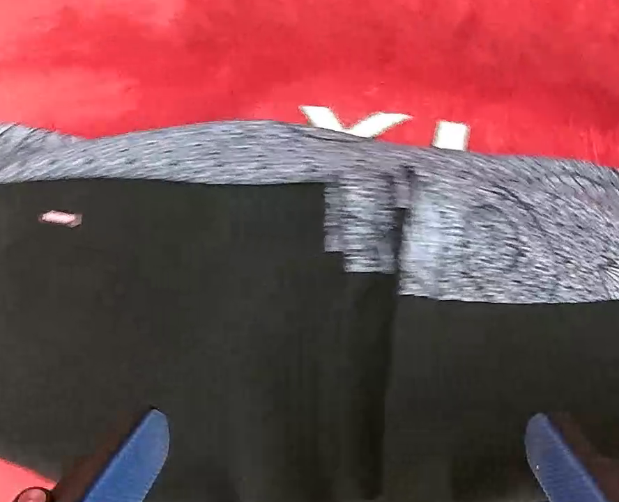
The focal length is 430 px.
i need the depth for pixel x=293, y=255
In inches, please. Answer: The distance between the lens and pixel x=293, y=255 is 8.5 inches.
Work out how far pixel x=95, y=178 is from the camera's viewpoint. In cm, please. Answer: The estimated depth of pixel x=95, y=178 from the camera is 24.6 centimetres.
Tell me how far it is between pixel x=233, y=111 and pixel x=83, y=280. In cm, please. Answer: The Euclidean distance from pixel x=233, y=111 to pixel x=83, y=280 measures 13.8 centimetres.
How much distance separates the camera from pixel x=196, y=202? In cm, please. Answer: Relative to the camera, pixel x=196, y=202 sits at a depth of 23.5 centimetres.
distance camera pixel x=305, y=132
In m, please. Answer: Pixel x=305, y=132 is at a depth of 0.247 metres.
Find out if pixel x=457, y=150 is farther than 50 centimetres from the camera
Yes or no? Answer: No
